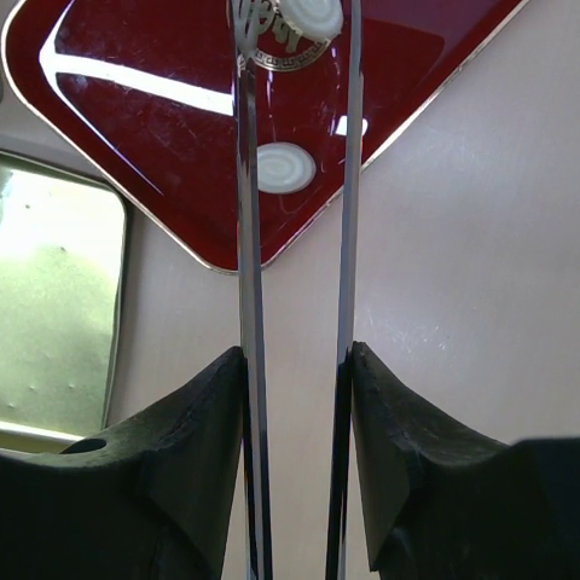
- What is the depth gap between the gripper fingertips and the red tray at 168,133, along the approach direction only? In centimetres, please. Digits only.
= 14.3
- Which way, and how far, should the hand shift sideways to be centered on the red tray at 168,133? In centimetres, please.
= left by 7.1
